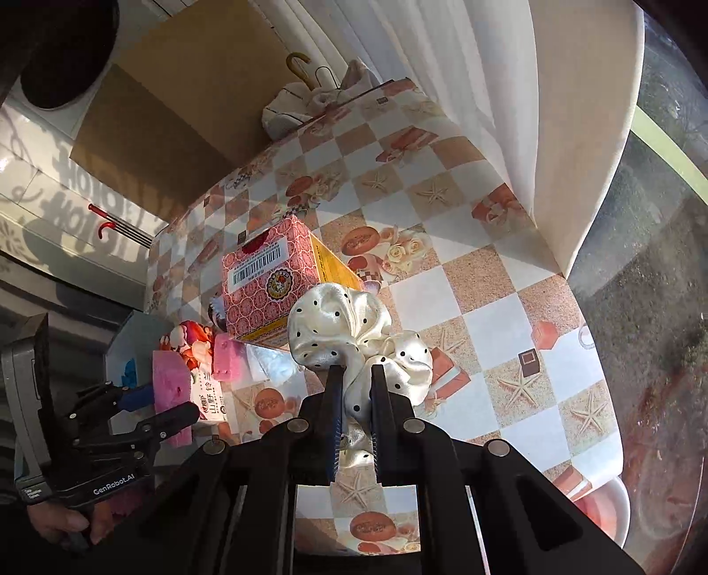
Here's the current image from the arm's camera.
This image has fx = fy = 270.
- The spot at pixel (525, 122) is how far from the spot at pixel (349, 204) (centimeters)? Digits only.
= 26.2
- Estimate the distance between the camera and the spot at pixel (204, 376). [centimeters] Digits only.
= 33.8
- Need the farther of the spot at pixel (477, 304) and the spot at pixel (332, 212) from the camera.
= spot at pixel (332, 212)
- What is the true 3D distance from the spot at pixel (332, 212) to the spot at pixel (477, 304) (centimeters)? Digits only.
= 23.4
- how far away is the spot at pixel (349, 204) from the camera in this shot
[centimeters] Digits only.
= 36.9
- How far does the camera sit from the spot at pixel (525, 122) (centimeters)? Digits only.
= 14.9
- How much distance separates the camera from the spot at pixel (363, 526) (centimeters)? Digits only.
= 22.8
